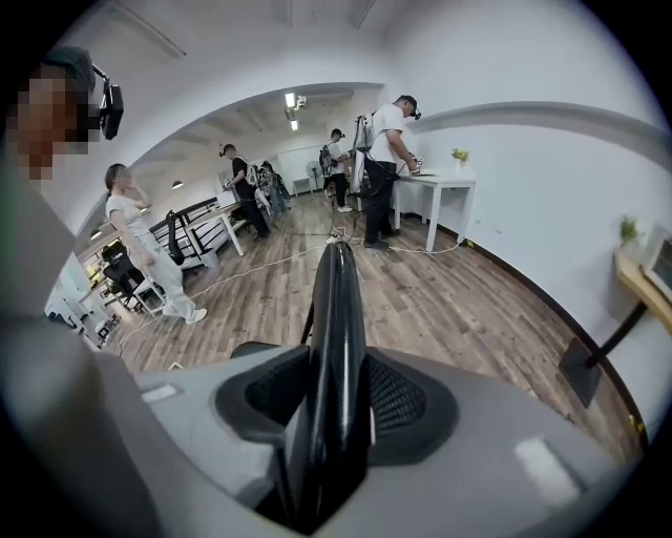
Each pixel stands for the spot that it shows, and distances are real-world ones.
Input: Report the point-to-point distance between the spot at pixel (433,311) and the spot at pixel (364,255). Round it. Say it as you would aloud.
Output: Ninety-six centimetres.
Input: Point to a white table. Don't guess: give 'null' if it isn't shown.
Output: (436,187)
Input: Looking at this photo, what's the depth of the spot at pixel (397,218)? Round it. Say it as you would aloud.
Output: Two hundred sixteen centimetres.
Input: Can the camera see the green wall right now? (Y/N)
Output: N.
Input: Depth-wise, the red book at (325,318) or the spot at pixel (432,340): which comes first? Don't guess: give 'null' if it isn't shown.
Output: null
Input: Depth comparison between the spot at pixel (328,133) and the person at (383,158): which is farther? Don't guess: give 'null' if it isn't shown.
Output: The spot at pixel (328,133).
